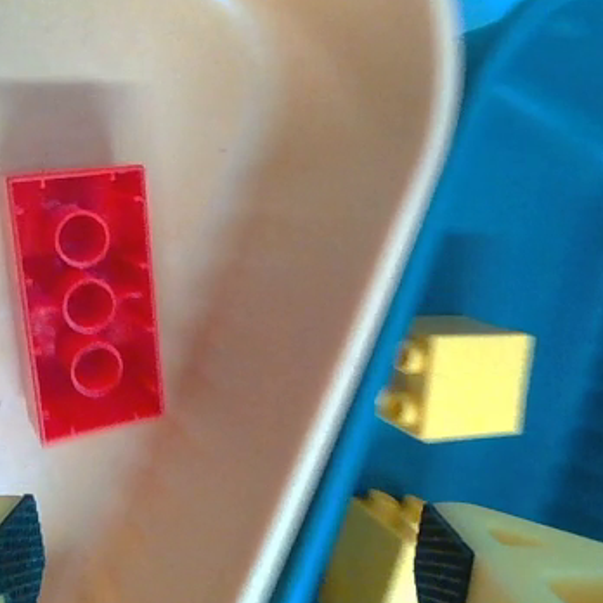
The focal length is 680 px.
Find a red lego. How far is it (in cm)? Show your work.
Pixel: (80, 231)
Edges: (73, 172), (99, 427)
Size in the image = √((99 − 73)² + (427 − 172)²) = 256 px
Actual size ≈ 6.3 cm
Distance = focal length × actual size ÷ size in the image = 680 × 6.3 ÷ 256 = 16.7 cm
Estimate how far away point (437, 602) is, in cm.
8.6
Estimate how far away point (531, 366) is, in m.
0.257
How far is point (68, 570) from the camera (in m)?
0.194
